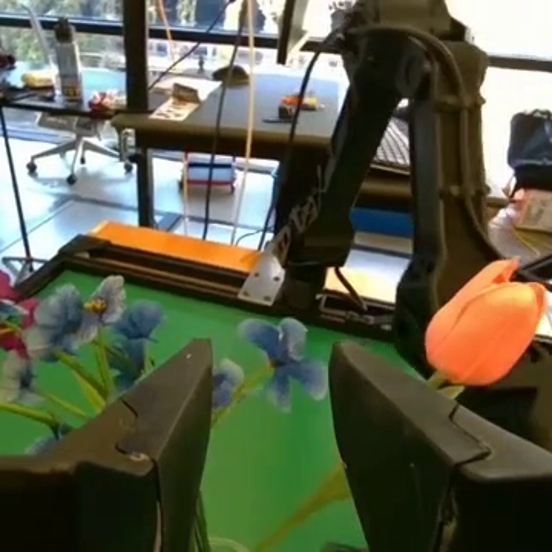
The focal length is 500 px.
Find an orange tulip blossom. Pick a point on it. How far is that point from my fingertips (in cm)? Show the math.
Where the fingertips would meet: at (268, 368), depth: about 11.0 cm
Orange tulip blossom: at (488, 321), depth: about 17.3 cm
Ahead = object depth - fingertip depth = 17.3 - 11.0 = 6.3 cm
Right of the fingertips: about 8.3 cm
Down from the fingertips: about -0.5 cm
Straight-line distance = sqrt(ahead^2 + right^2 + down^2) = sqrt(6.3^2 + 8.3^2 + (-0.5)^2) = 10.4 cm
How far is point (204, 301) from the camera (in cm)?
71.3
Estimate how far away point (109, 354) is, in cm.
24.3
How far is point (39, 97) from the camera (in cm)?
201.5
